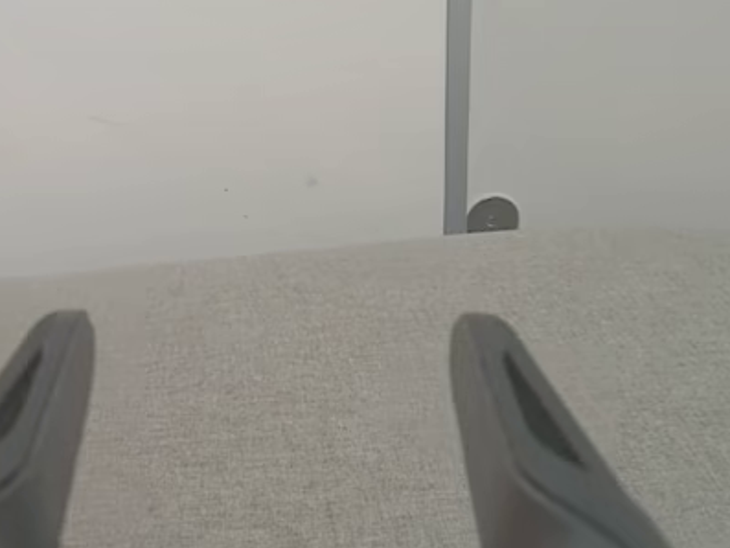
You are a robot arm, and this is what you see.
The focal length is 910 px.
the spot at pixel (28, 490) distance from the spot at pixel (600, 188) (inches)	29.2
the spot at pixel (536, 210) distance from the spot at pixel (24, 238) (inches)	16.2
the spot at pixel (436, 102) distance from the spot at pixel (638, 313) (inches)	10.9
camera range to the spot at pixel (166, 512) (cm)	31.3
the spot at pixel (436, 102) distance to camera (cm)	66.1
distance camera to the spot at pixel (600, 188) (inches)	31.0
